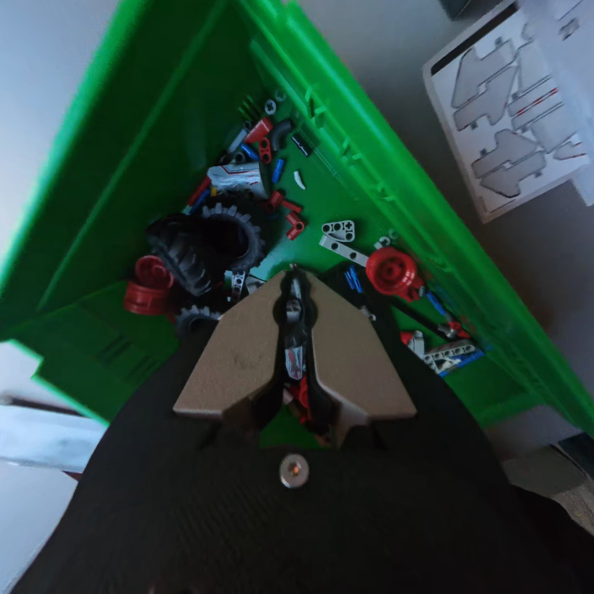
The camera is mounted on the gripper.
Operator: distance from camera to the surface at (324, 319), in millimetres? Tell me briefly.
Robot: The estimated depth of the surface at (324, 319) from the camera is 96 mm.
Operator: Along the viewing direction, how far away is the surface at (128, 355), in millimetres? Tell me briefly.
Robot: The camera is separated from the surface at (128, 355) by 181 mm.
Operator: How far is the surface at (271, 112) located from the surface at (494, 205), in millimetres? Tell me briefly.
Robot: The estimated distance from the surface at (494, 205) to the surface at (271, 112) is 166 mm.
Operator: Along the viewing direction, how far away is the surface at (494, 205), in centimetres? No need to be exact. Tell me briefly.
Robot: Seen from the camera, the surface at (494, 205) lies at a depth of 18 cm.
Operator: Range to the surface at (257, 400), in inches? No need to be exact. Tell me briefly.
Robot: Relative to the camera, the surface at (257, 400) sits at a depth of 3 in.
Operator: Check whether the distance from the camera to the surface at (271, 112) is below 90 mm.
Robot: no
